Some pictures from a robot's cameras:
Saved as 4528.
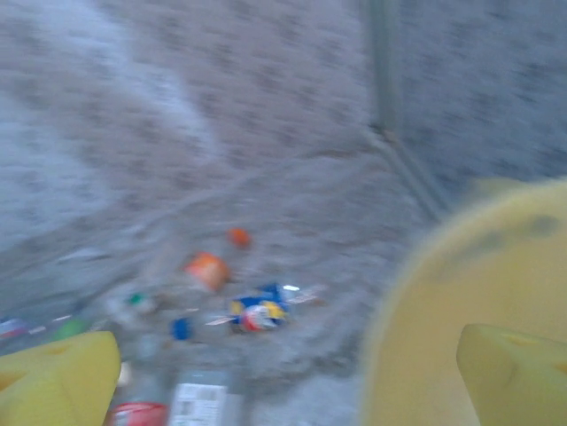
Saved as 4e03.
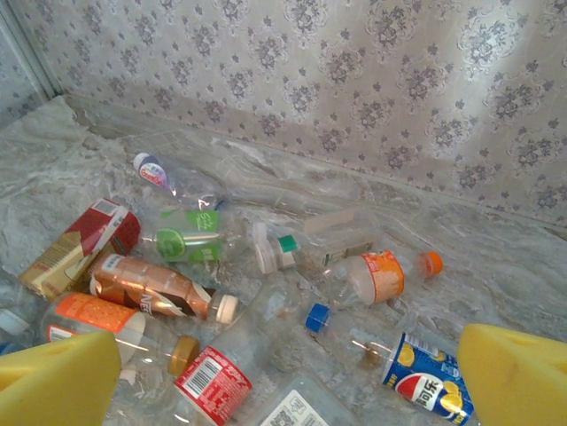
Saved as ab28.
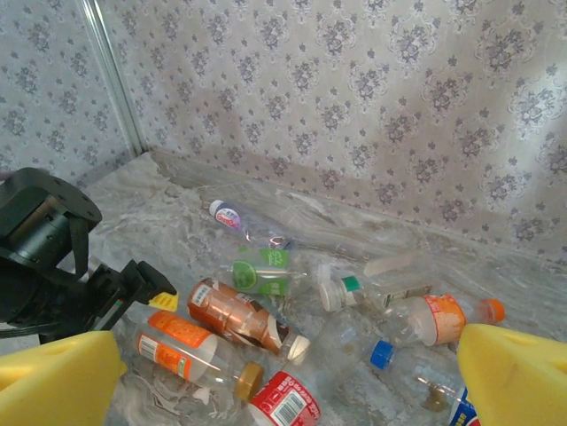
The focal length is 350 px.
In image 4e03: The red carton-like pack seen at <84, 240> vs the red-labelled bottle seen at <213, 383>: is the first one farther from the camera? yes
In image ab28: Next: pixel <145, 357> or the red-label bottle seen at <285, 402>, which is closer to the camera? the red-label bottle seen at <285, 402>
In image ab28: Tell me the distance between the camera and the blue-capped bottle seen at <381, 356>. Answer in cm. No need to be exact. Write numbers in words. thirty-nine centimetres
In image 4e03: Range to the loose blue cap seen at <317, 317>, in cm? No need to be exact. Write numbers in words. thirty-seven centimetres
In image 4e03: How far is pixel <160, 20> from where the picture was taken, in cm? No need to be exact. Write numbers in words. fifty-six centimetres
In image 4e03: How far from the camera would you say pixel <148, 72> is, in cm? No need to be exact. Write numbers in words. sixty-five centimetres
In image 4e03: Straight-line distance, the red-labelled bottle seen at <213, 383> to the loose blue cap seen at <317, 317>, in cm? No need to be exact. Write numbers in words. twelve centimetres
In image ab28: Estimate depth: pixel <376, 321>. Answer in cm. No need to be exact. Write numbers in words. forty-seven centimetres
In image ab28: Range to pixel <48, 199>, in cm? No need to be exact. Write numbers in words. twenty-seven centimetres
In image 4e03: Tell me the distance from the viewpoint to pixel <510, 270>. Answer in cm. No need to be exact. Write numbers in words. forty-seven centimetres
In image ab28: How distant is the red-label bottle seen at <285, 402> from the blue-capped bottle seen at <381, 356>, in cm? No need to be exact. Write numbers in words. twelve centimetres
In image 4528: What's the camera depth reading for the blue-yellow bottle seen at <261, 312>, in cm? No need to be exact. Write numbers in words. forty-six centimetres
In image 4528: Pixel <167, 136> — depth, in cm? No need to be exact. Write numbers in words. sixty-three centimetres
